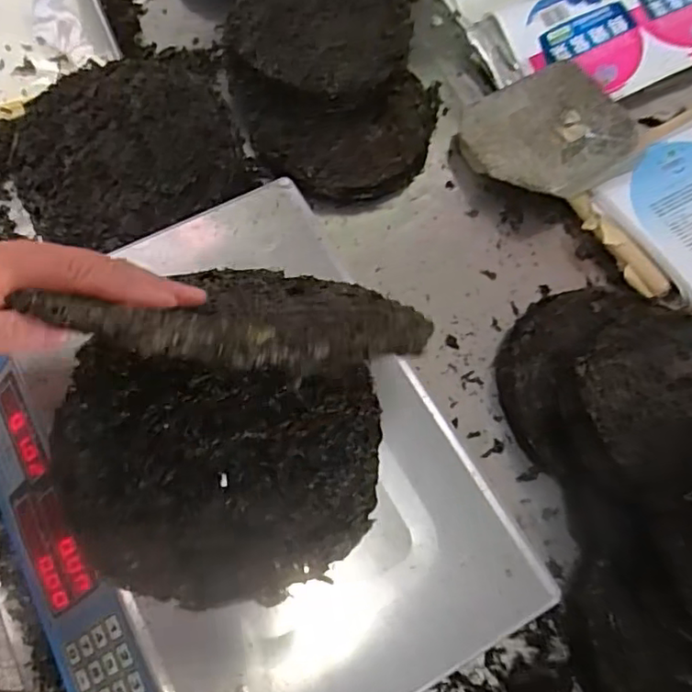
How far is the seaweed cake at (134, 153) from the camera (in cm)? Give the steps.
Edge pixels: (17, 197), (229, 105)
Actual size ≈ 21.0 cm
Size in the image = sqrt((229 - 17)^2 + (197 - 105)^2) = 231 px
Focal length ≈ 600 px
Depth = focal length * actual size / size in the image = 600 * 21.0 / 231 = 54.5 cm
